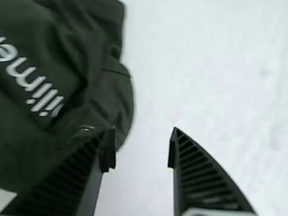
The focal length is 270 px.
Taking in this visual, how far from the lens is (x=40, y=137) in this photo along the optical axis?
174 millimetres

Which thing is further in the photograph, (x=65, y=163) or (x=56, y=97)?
(x=56, y=97)

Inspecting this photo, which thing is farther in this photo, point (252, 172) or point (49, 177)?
point (252, 172)

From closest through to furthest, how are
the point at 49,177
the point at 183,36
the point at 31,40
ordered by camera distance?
the point at 49,177 → the point at 31,40 → the point at 183,36

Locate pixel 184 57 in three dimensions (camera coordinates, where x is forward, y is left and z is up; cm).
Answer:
(20.7, -3.1, 3.9)

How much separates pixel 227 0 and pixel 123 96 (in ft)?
0.341

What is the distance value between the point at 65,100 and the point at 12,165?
0.053 meters

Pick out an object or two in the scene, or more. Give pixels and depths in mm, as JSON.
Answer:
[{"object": "crumpled dark shirt", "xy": [22, 87], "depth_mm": 164}]

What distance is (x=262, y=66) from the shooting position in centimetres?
20.2

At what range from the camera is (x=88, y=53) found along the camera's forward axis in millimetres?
185

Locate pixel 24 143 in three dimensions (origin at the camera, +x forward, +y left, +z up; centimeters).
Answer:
(16.7, 7.6, -2.3)

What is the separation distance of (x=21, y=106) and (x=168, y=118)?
4.27 inches

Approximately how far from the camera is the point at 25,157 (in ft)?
0.558

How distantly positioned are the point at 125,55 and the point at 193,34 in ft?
0.178

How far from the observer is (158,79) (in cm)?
21.1

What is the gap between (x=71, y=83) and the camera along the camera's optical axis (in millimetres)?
181

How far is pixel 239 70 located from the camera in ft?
0.669

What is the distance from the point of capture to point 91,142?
12.3 centimetres
